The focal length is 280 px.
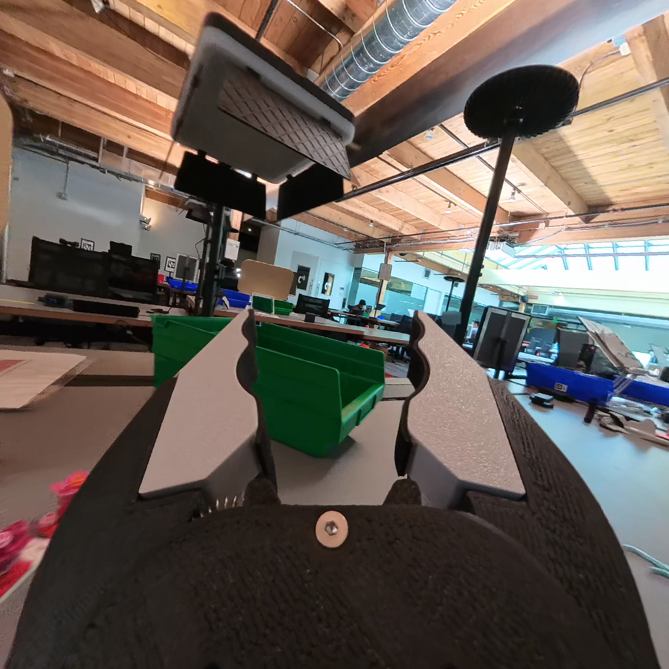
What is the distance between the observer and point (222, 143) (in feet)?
1.551

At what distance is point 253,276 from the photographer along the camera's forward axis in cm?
183.7

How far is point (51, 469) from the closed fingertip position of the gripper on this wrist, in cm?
25.4

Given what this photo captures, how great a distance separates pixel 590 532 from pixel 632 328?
7106mm

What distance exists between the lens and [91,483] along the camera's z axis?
61mm

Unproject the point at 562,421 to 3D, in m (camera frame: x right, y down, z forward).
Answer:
(0.658, 0.250, 0.808)

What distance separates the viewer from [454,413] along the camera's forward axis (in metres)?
0.077

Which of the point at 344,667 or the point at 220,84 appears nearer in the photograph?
the point at 344,667

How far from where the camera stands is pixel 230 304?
2008 mm

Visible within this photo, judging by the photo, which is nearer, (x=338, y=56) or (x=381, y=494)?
(x=381, y=494)

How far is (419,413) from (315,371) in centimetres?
20.7

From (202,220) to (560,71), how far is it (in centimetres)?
163.5

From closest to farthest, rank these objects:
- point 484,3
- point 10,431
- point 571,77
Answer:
1. point 10,431
2. point 571,77
3. point 484,3

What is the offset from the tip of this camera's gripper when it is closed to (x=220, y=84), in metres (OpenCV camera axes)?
(-0.134, -0.279, 0.175)

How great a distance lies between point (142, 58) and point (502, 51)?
3.956 meters

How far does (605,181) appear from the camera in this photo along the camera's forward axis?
4.054 m

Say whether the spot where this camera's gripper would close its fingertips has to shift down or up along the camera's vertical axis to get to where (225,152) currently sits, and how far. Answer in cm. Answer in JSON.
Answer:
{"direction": "up", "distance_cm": 31.4}

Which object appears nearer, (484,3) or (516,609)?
(516,609)

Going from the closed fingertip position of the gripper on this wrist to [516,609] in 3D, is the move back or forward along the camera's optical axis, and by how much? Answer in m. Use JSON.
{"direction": "back", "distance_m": 0.112}

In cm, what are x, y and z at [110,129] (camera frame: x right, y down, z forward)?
(-393.3, -359.7, 492.3)

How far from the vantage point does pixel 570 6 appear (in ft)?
4.588

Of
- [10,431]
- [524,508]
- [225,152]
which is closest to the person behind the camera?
[524,508]

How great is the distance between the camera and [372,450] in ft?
1.122

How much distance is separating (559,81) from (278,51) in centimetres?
316.0

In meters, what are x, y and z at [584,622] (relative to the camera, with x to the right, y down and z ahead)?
(0.037, 0.043, 0.041)

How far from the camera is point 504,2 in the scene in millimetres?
1645
